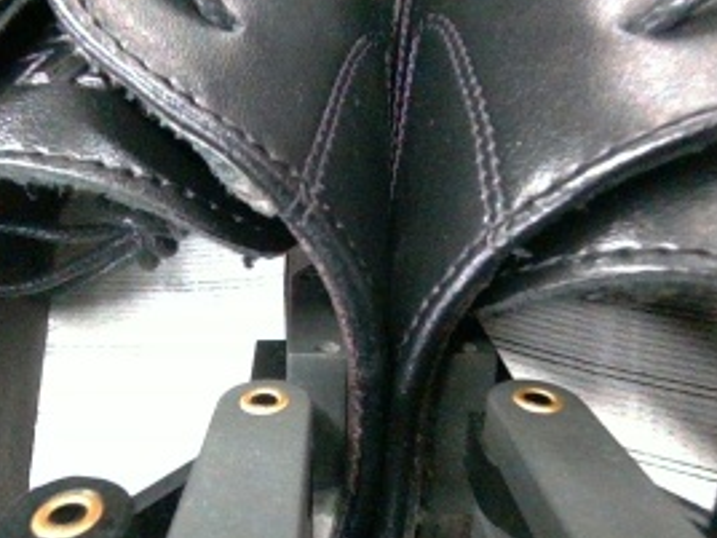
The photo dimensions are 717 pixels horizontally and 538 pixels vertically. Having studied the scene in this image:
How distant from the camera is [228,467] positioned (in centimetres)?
6.0

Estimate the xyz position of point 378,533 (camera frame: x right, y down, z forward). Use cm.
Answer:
(0.3, 3.9, 8.5)

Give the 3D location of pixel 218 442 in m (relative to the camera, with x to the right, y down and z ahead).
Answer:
(-0.016, 0.020, 0.064)

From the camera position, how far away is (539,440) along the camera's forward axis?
6.7 centimetres

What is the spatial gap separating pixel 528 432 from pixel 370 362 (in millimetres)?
22

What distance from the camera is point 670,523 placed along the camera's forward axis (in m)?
0.055

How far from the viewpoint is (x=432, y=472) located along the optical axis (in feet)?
0.280

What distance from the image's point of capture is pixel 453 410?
8.4 centimetres

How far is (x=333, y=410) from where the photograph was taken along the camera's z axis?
0.264 ft

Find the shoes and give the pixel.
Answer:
[357,119]

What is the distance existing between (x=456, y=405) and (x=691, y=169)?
0.137 ft

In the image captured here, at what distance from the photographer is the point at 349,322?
78 mm

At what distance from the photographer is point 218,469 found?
60 millimetres

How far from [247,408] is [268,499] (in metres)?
0.016
